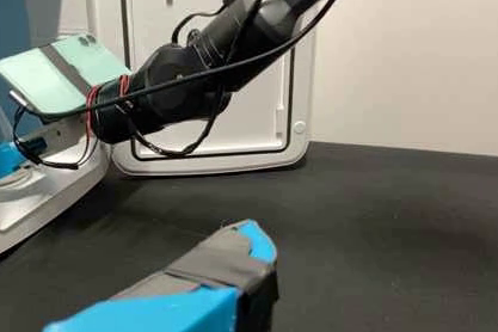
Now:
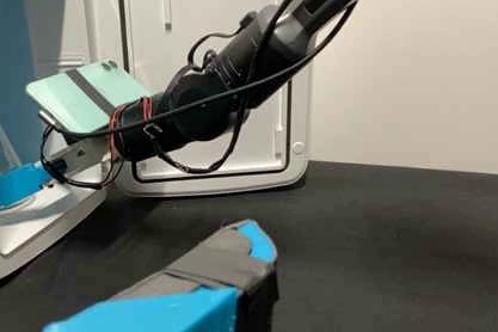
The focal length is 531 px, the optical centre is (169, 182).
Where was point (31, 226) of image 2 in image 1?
[29, 202]
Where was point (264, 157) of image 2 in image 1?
[264, 136]
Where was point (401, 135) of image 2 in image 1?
[404, 116]
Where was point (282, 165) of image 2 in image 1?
[282, 145]
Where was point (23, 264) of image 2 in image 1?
[20, 240]
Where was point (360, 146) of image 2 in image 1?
[361, 127]
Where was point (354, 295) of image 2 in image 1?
[353, 276]
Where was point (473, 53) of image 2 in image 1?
[479, 33]
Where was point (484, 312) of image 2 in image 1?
[484, 294]
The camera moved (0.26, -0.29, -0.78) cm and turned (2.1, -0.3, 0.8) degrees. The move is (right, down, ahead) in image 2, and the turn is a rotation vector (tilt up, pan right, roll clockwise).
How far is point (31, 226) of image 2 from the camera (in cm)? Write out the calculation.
In image 1: (29, 202)
Lens distortion: small
Corrected for the turn = (29, 202) rotated by (-2.1, 0.3, -0.8) degrees = (32, 223)
Parallax in y = 223 - 226 = -3 px, too small to triangulate
Depth by eye ≈ 59.8 cm
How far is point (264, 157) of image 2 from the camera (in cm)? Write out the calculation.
In image 1: (264, 136)
Lens distortion: small
Corrected for the turn = (264, 136) rotated by (-2.1, 0.3, -0.8) degrees = (266, 154)
Parallax in y = 154 - 157 = -3 px, too small to triangulate
Depth by eye ≈ 73.5 cm
